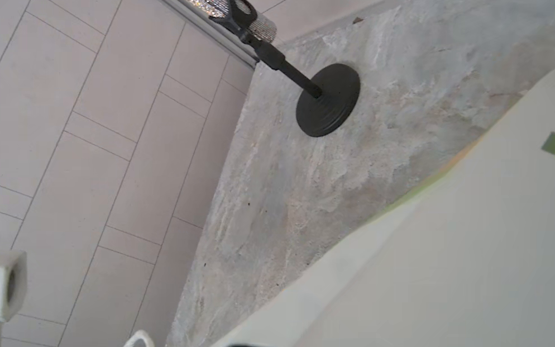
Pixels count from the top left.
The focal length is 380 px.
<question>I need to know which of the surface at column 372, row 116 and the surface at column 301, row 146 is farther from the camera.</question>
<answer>Probably the surface at column 301, row 146.</answer>
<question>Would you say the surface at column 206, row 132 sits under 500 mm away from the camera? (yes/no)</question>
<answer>No</answer>
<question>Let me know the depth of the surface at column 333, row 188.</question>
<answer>Depth: 539 mm.</answer>
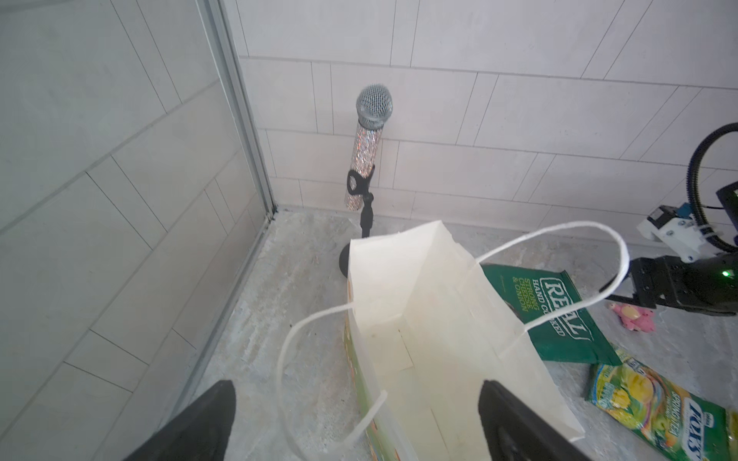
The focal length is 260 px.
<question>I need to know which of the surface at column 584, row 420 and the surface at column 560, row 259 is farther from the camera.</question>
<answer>Probably the surface at column 560, row 259.</answer>
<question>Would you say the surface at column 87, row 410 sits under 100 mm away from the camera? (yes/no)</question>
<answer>No</answer>
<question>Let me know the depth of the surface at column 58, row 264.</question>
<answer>Depth: 270 mm.</answer>
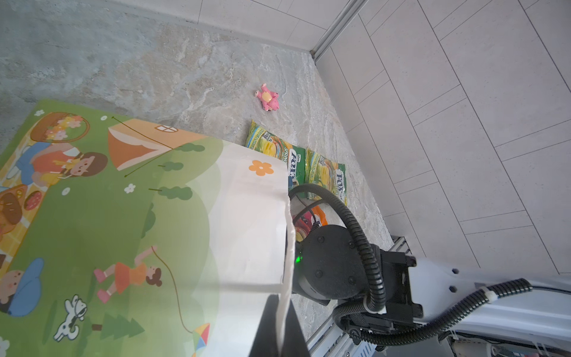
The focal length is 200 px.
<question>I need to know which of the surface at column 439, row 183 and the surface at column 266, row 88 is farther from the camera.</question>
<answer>Probably the surface at column 439, row 183.</answer>
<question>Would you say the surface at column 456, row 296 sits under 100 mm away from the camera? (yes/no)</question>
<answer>No</answer>
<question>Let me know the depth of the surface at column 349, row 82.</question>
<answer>Depth: 723 mm.</answer>
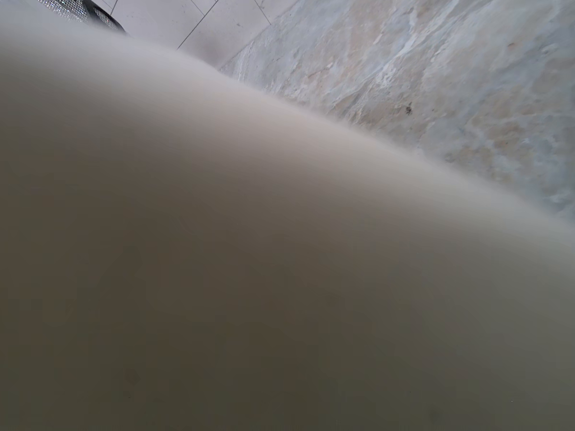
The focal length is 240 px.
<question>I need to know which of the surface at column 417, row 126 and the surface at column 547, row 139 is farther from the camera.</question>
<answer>Probably the surface at column 417, row 126.</answer>
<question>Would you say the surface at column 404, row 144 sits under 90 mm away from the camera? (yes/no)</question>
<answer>No</answer>
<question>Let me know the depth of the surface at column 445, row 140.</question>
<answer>Depth: 198 mm.</answer>
